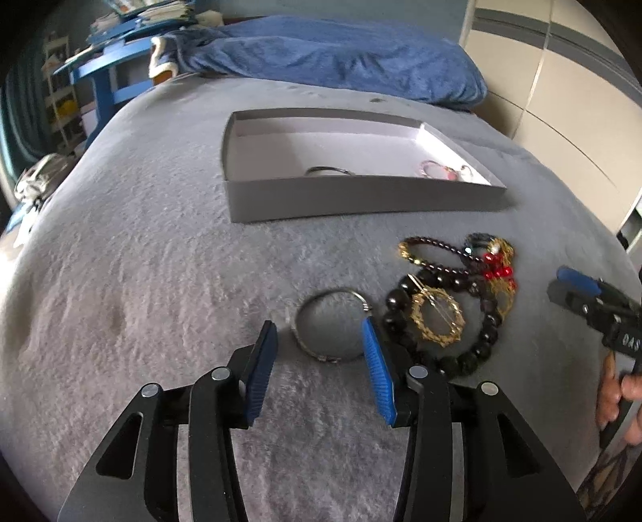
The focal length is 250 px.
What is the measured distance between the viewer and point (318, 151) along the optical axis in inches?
10.33

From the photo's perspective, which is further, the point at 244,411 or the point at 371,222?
the point at 371,222

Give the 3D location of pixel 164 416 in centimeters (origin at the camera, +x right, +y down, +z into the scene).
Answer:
(-5.2, 5.0, 5.8)

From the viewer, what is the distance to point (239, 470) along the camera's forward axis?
0.074 meters

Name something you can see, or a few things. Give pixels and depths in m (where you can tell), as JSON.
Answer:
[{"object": "bed", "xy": [140, 281], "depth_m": 0.130}, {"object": "silver bangle", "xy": [317, 345]}, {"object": "shallow grey box", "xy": [353, 198], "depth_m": 0.177}, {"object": "blue blanket", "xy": [341, 56], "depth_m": 0.672}]

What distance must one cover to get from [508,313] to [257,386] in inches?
7.04

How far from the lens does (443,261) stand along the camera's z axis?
17.4 centimetres

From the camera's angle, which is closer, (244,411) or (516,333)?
(244,411)

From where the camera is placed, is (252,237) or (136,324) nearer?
(136,324)

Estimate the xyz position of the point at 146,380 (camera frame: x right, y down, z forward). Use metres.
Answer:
(-0.089, 0.059, 0.093)

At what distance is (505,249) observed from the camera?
17.3 centimetres

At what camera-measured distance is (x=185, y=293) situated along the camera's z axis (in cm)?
13.1

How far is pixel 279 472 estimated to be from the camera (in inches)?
3.05

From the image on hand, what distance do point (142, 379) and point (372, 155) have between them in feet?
1.001

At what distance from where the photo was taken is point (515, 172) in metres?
0.388

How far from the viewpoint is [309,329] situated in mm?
129

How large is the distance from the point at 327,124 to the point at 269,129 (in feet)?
0.258

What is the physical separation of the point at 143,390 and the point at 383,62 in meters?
1.133
